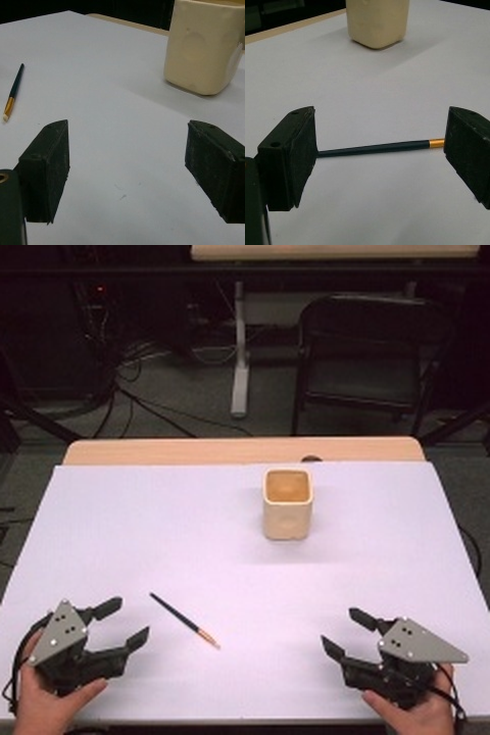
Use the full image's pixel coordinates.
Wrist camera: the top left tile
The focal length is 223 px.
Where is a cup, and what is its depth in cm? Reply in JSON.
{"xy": [210, 45], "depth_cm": 24.8}
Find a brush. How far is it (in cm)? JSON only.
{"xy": [13, 92], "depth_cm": 28.9}
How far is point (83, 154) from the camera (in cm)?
21.0
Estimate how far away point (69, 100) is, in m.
0.283
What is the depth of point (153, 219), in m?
0.160
